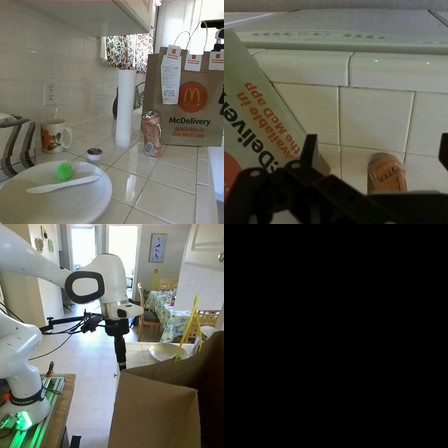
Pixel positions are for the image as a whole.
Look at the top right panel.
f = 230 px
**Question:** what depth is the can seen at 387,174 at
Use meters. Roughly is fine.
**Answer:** 0.36 m

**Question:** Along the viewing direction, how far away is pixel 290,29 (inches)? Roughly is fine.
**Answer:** 23 in

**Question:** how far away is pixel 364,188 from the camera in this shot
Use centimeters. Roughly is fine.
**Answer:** 44 cm

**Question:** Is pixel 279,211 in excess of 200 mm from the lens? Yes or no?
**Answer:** No

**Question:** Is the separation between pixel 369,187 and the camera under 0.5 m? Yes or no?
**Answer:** Yes

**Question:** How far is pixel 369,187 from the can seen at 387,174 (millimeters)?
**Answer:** 44 mm

